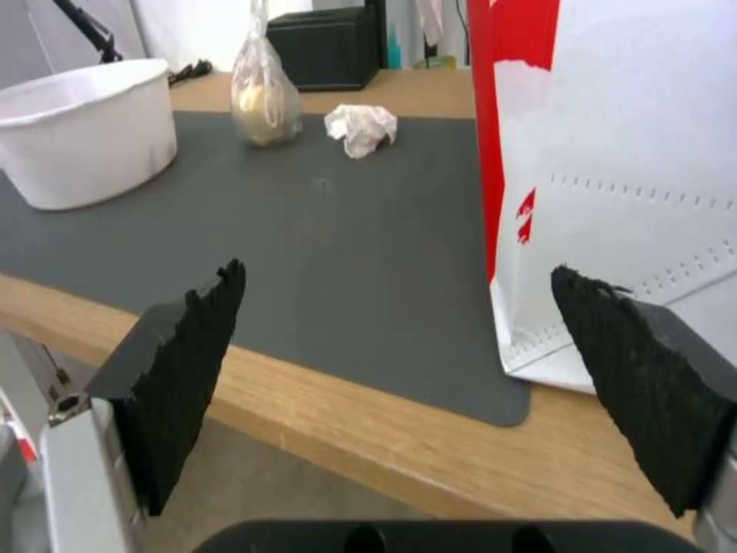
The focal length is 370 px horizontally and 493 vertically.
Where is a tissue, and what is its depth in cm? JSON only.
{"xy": [361, 129], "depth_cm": 46.7}
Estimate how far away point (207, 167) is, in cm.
49.7
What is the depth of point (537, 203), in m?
0.183
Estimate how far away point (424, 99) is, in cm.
60.6
